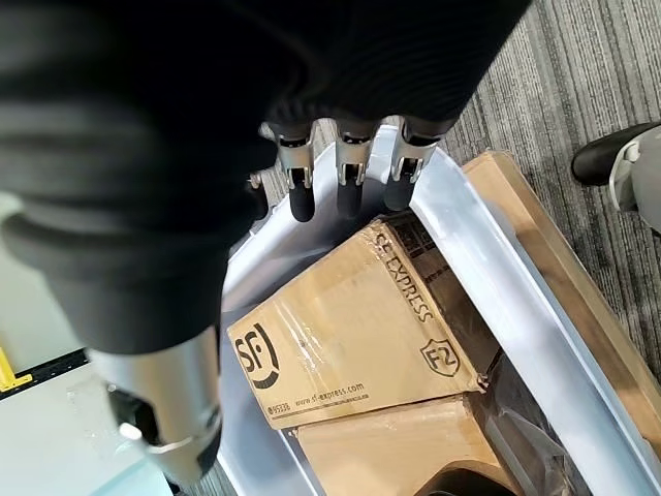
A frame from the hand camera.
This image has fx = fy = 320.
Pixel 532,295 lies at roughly 16.1 cm from the camera.
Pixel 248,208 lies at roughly 6.4 cm from the camera.
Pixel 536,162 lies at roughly 52.4 cm from the camera.
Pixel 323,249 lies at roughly 30.7 cm from the camera.
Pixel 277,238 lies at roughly 25.3 cm from the camera.
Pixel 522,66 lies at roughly 50.1 cm from the camera.
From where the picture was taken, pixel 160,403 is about 7.0 cm away.
